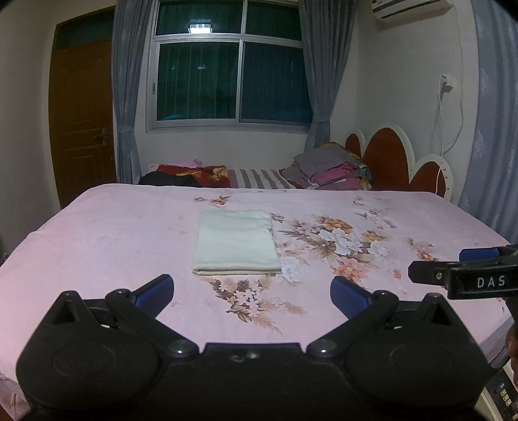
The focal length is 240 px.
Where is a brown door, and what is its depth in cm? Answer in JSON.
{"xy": [81, 119], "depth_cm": 187.7}
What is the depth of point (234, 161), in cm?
243.0
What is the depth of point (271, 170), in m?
2.466
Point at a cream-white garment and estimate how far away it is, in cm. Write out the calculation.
Location: (236, 241)
Opposite edges: (196, 240), (273, 240)
Apparent span = 273 - 196 = 77 px
Physical span ~ 19.8 cm
Distance = focal length * physical span / apparent span = 240 * 19.8 / 77 = 61.7 cm
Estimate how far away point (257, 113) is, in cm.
232.4
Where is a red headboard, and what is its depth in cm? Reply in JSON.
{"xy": [388, 159], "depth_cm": 174.9}
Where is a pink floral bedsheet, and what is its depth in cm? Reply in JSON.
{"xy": [129, 245], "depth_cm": 54.9}
